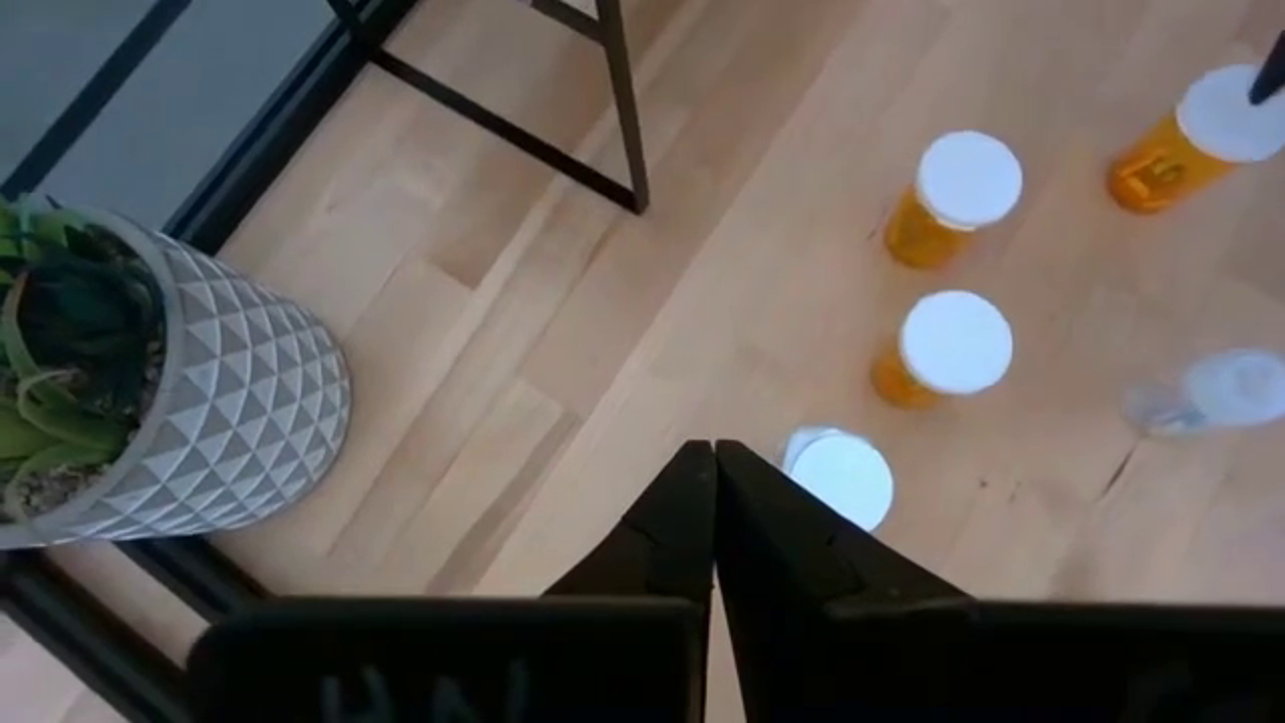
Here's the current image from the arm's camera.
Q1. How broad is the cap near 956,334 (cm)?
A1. 4.7 centimetres

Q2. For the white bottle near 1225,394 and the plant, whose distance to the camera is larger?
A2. the white bottle

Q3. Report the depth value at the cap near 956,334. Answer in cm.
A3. 27.3 centimetres

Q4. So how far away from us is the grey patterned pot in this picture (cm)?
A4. 26.2 centimetres

